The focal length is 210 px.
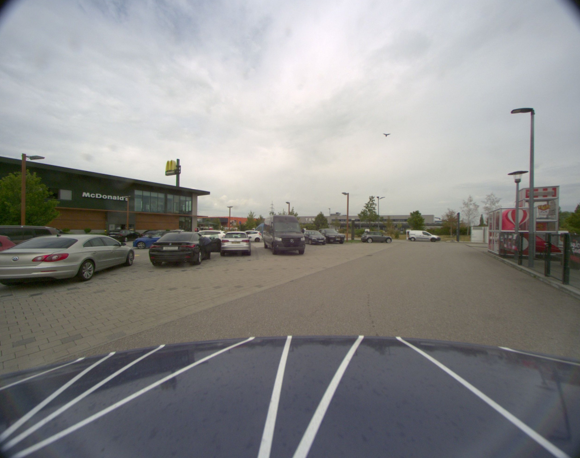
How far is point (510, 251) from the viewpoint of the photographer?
29.9 ft

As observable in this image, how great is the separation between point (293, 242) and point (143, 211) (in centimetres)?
3561

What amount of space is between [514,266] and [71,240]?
1608 centimetres

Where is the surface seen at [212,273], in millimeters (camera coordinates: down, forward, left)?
(1734, 8214, 3019)

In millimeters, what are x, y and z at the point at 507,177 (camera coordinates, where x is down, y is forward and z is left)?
(-2444, 10026, -10317)

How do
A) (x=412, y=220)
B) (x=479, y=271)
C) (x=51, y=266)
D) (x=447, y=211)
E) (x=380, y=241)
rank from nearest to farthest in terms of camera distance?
1. (x=51, y=266)
2. (x=479, y=271)
3. (x=380, y=241)
4. (x=412, y=220)
5. (x=447, y=211)

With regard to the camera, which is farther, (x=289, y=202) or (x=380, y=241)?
(x=289, y=202)

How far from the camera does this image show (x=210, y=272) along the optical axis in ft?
27.6

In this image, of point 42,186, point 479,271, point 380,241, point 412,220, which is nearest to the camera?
point 479,271

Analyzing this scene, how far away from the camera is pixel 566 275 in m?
5.14

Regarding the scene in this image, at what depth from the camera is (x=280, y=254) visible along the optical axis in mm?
14157

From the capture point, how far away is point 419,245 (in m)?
21.9

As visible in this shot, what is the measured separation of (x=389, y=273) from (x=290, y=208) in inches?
1107

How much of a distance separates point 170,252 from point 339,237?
1774 centimetres

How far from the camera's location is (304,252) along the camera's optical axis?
13.3 m

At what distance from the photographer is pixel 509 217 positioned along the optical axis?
35.6 feet

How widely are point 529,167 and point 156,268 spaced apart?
14924mm

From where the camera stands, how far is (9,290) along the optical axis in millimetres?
5564

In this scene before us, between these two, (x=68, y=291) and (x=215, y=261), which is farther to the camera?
(x=215, y=261)

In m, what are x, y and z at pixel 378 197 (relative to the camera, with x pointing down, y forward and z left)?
(-4.33, 28.90, -12.01)

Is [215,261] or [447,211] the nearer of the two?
[215,261]

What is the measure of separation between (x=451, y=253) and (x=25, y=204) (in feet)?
87.9

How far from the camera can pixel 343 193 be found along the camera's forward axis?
25327mm
